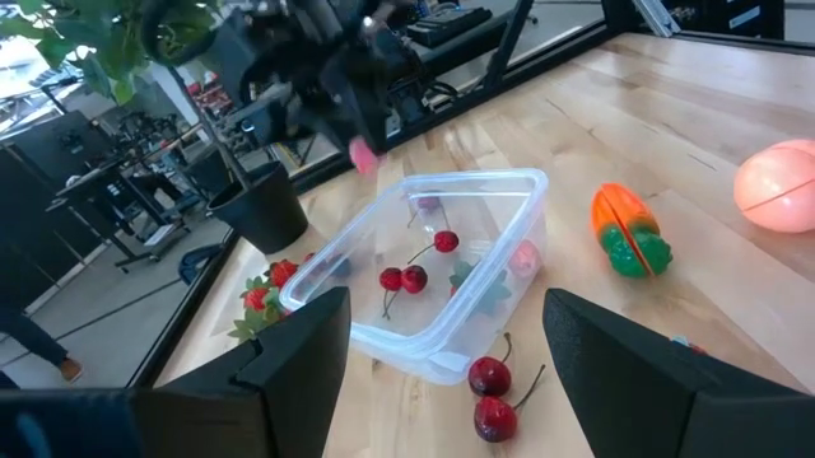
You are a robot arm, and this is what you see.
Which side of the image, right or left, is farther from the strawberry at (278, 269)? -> right
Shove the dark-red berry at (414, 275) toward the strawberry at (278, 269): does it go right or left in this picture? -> left
